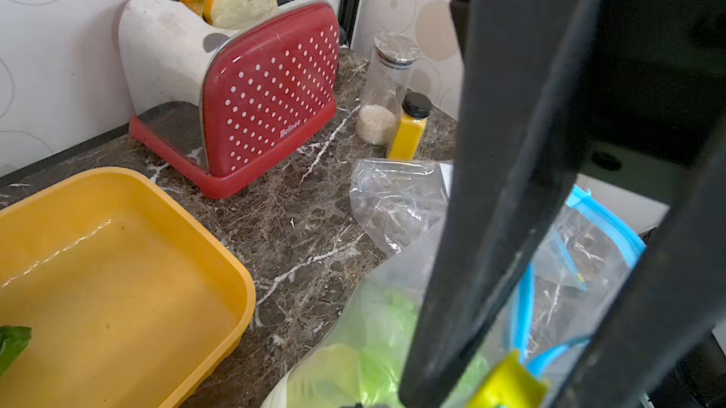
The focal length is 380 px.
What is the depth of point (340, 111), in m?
0.681
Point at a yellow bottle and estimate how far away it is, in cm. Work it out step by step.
Position in the image: (414, 105)
Edges: (399, 159), (421, 93)
Size in pixels = √((421 − 399)² + (159 − 93)²) = 70 px
Physical size ≈ 10.2 cm
Depth = focal length × physical size ÷ size in pixels = 380 × 10.2 ÷ 70 = 55.4 cm
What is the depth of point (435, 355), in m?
0.069
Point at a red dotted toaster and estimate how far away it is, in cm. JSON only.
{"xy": [230, 91], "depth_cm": 41.2}
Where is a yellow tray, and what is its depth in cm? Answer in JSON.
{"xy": [94, 262], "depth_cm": 41.6}
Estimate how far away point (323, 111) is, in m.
0.614
